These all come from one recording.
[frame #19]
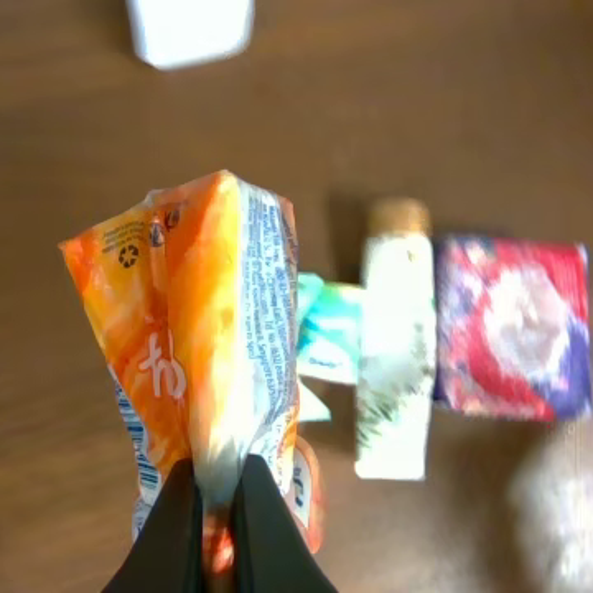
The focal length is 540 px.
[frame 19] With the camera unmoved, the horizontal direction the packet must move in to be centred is left.
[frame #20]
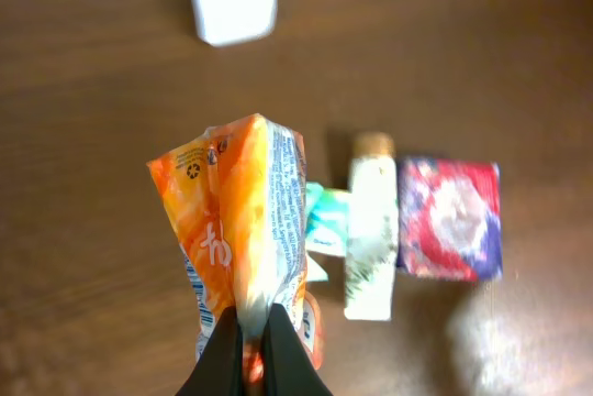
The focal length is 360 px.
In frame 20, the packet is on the right.
